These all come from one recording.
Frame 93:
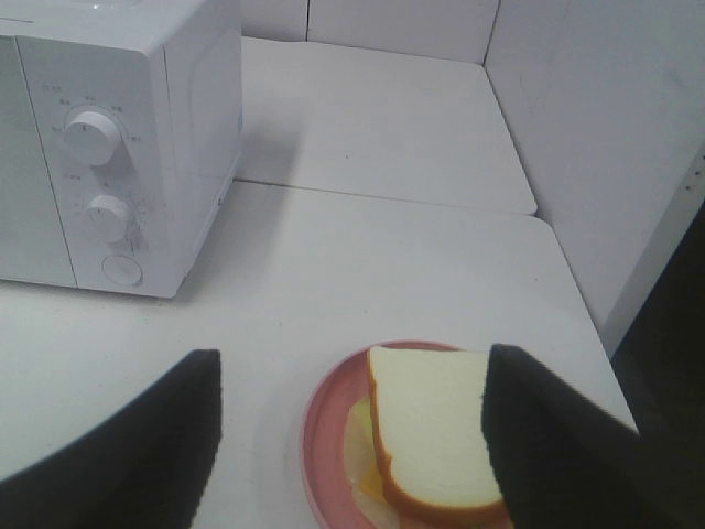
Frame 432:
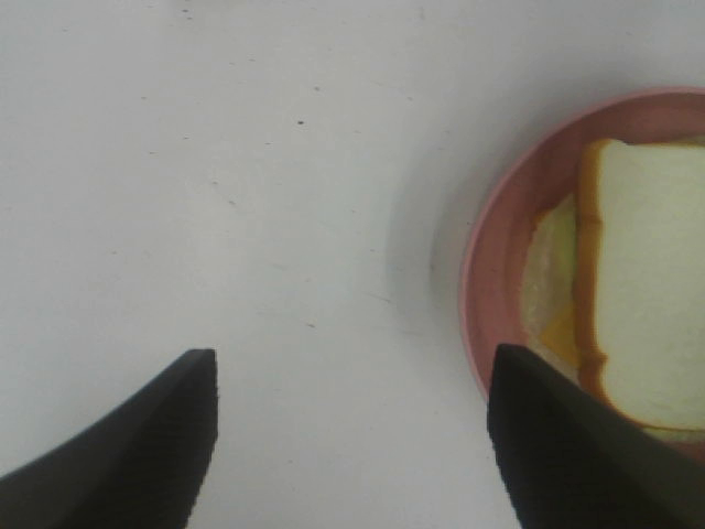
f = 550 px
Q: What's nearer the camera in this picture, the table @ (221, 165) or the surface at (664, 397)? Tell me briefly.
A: The surface at (664, 397), by the look of it.
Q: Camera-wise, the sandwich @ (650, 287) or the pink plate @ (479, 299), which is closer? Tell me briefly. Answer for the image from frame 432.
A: The nearer one is the sandwich.
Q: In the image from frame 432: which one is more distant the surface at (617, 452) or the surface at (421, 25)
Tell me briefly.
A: The surface at (421, 25), by depth.
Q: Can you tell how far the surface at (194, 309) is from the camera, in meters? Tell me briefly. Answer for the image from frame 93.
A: Roughly 0.53 m from the viewpoint.
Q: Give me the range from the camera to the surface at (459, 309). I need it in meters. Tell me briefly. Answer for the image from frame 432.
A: 0.29 m.
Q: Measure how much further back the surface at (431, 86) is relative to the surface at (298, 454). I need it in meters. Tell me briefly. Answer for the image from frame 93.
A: It's 0.61 m deeper.
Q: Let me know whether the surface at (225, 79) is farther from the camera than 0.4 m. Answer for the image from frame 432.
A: no
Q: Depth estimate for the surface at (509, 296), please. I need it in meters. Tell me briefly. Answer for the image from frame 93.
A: Approximately 0.60 m.
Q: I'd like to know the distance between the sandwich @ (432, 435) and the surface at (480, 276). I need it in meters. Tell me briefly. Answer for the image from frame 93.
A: That's roughly 0.27 m.
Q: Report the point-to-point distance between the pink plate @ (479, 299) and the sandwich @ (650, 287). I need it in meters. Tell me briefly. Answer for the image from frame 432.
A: They're about 0.08 m apart.
